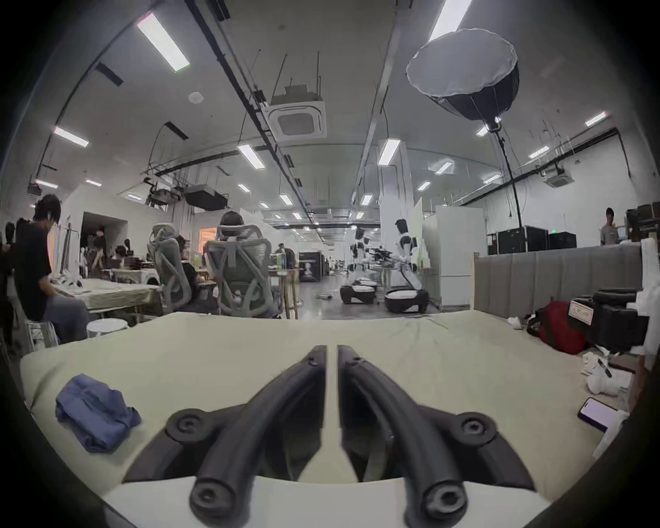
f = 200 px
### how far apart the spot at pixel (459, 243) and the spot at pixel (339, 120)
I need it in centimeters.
Around 454.7 centimeters

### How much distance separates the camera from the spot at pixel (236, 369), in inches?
Around 18.9 inches

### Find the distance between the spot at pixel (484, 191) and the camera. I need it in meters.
Around 5.949 meters

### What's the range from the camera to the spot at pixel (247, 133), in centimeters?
Around 455.3 centimeters

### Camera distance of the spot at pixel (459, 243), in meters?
Around 2.859 meters

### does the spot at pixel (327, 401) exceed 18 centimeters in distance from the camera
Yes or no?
Yes

